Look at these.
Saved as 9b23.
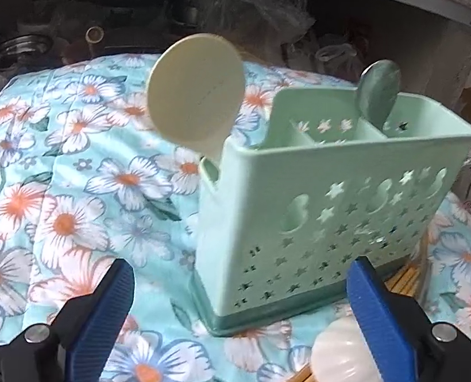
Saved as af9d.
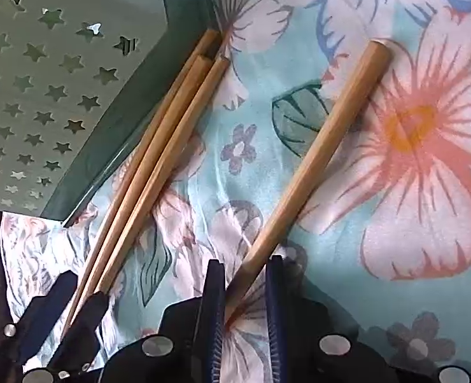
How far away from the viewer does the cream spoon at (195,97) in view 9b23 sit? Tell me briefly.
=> Looks like 171 millimetres.
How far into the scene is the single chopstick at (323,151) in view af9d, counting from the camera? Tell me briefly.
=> 105 millimetres or so.
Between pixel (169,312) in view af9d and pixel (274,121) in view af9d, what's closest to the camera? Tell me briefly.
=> The closer one is pixel (169,312) in view af9d.
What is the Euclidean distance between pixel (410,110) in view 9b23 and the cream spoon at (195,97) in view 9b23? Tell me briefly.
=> It comes to 167 millimetres.
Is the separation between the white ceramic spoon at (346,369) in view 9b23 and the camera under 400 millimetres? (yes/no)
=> yes
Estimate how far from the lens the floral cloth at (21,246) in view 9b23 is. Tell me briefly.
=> The depth is 223 millimetres.
